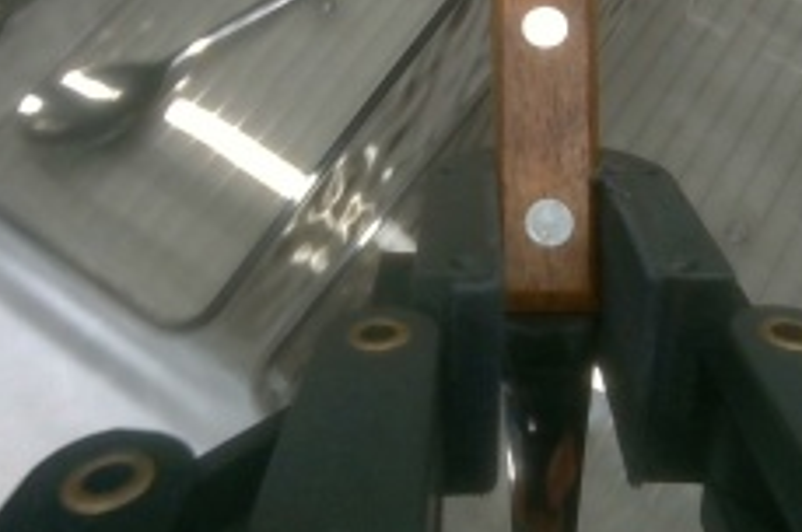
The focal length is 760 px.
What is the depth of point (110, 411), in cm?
23.4
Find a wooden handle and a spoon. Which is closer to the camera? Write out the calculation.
Wooden handle: pixel (534, 78), depth ≈ 9.0 cm
Spoon: pixel (85, 106), depth ≈ 26.8 cm
Compare the depths: 9.0 < 26.8
Closer to the camera: wooden handle
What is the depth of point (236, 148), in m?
0.27
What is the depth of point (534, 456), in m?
0.09
